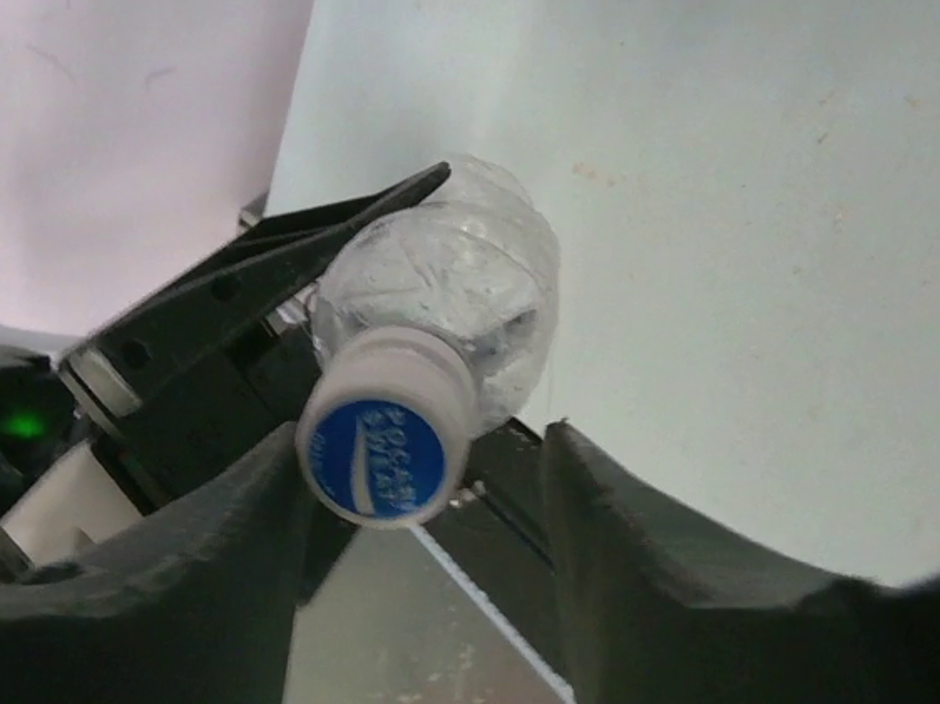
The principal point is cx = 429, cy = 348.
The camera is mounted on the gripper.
Query: Please provide the x, y, z coordinates, in centimeters, of the blue-labelled bottle in a frame centered at the closed fingertips of the gripper and aligned with the camera (x right, y down, z forward).
Result: (0.2, -2.8, 0.7)
